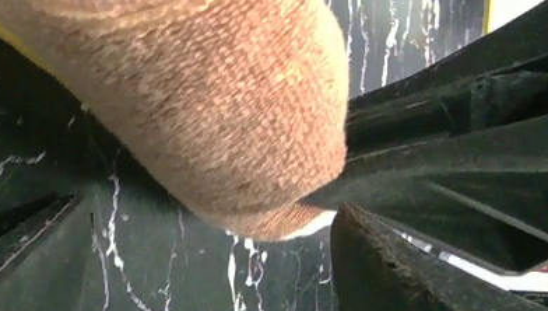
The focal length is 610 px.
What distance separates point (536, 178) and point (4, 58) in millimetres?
147

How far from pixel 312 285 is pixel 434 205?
136mm

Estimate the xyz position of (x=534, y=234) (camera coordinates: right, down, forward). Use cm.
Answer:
(7.5, 2.3, 18.5)

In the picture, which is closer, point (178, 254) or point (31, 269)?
point (31, 269)

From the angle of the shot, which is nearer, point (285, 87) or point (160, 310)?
point (285, 87)

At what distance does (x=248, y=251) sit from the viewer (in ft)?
0.783

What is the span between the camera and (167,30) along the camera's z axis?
89mm

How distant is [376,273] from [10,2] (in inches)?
3.10

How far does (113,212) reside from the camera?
0.530ft

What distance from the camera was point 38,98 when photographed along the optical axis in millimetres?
132

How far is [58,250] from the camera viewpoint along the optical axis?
12.5 cm

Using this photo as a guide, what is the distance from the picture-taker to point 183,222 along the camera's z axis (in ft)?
0.638

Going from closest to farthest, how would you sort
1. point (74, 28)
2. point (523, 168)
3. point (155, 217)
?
point (74, 28)
point (523, 168)
point (155, 217)

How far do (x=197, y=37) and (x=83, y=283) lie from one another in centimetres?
8.4

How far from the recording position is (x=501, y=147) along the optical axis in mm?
159

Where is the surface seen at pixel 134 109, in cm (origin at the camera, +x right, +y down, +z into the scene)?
(-2.5, -0.8, 10.5)

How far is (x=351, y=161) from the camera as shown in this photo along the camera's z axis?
17.1cm

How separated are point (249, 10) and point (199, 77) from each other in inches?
0.55

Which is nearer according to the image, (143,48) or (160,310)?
(143,48)

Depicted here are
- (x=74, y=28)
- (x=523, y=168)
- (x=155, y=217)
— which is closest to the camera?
(x=74, y=28)

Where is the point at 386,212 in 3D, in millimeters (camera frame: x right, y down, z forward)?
(33, 17, 187)

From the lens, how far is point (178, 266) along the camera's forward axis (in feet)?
0.638

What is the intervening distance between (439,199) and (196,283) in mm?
84
